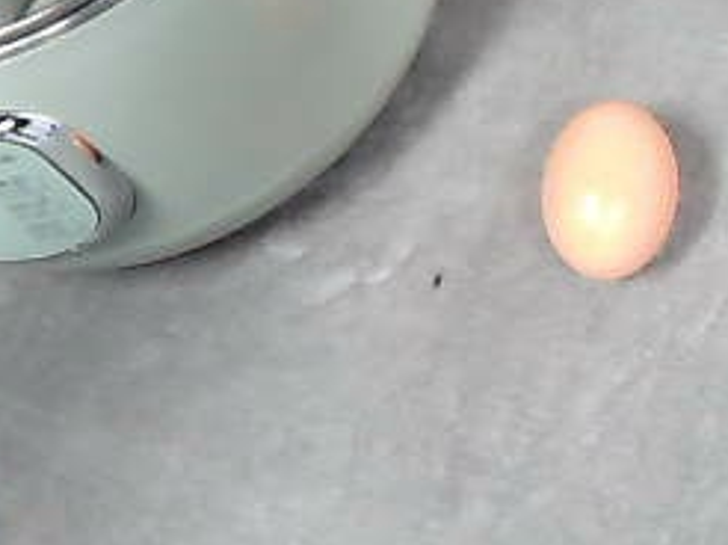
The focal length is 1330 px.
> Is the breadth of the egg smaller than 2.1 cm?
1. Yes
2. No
2
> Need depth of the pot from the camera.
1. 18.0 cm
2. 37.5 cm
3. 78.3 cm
2
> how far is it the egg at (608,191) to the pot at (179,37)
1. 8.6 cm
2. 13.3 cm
2
